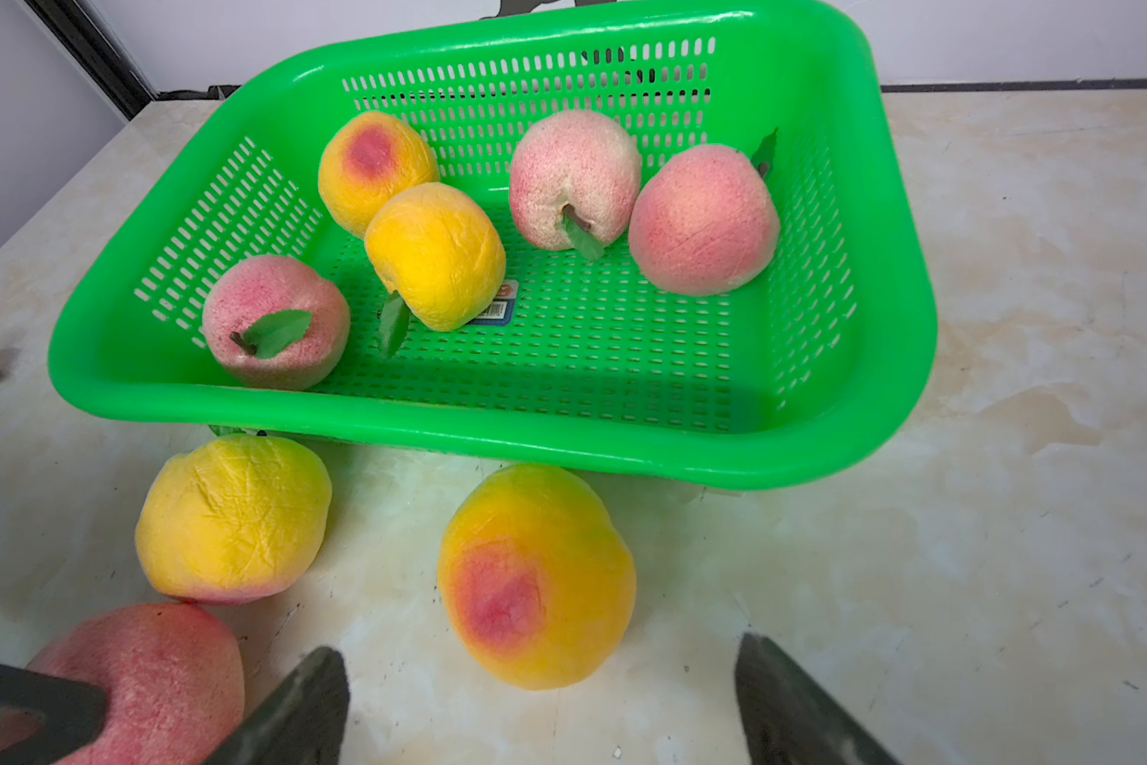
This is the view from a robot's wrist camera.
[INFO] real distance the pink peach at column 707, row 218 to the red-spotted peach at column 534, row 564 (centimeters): 17
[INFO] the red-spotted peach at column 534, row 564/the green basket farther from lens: green basket
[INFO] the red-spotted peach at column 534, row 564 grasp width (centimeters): 7
